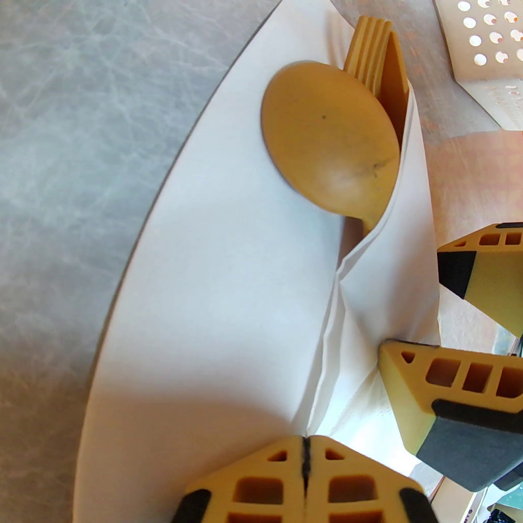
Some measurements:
In this photo, the way the white basket @ x=508, y=57 must go, left or right, to reach the spoon @ x=330, y=139 is left.
the spoon @ x=330, y=139 is the destination; in depth from the camera, the white basket @ x=508, y=57 goes closer
The vertical direction in the image that takes the gripper toward the white basket @ x=508, y=57 is up.
Toward the spoon @ x=330, y=139, the white basket @ x=508, y=57 must move in the image in this vertical direction: down.
